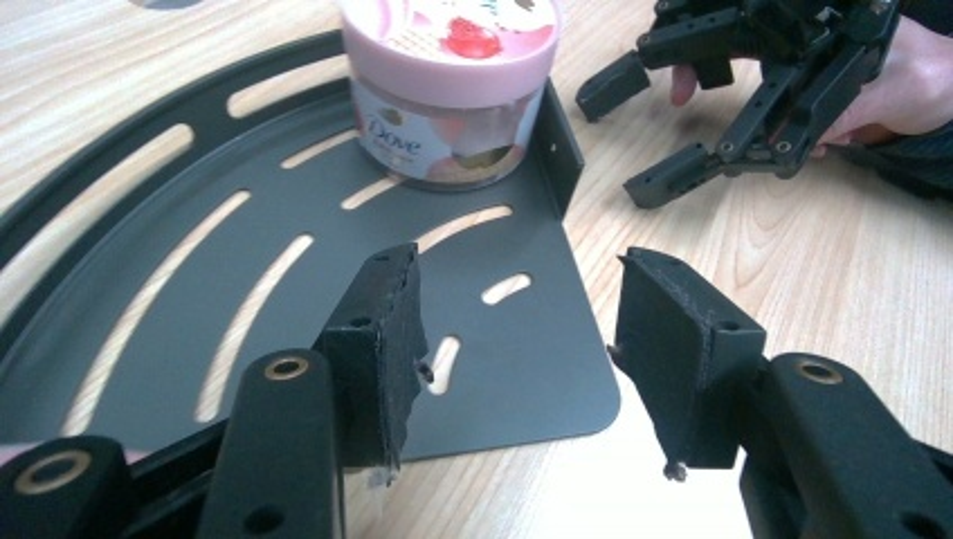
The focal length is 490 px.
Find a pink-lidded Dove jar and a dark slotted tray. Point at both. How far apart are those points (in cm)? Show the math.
Pink-lidded Dove jar: at (450, 57), depth ≈ 18.6 cm
Dark slotted tray: at (533, 391), depth ≈ 18.9 cm
Offset in the image plane ≈ 13.2 cm
Depth offset = 18.9 - 18.6 = 0.3 cm
Distance = √(offset in the image plane² + depth offset²) = √(13.2² + 0.3²) = 13.2 cm
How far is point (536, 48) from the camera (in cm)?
19.8
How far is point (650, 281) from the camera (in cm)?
9.1
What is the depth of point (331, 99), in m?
0.267
